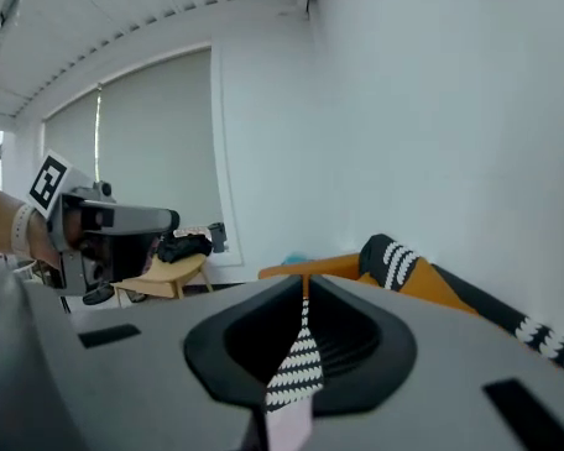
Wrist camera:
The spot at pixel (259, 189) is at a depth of 5 ft.
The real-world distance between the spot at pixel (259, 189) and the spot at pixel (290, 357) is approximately 4 ft.
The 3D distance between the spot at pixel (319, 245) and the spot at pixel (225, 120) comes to 4 ft.
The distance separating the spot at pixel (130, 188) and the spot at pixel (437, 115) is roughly 8 ft.
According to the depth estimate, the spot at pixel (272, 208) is 5 ft from the camera.
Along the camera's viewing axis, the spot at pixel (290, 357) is 2 ft out.
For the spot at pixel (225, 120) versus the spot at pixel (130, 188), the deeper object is the spot at pixel (130, 188).
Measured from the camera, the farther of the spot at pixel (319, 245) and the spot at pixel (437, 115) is the spot at pixel (319, 245).
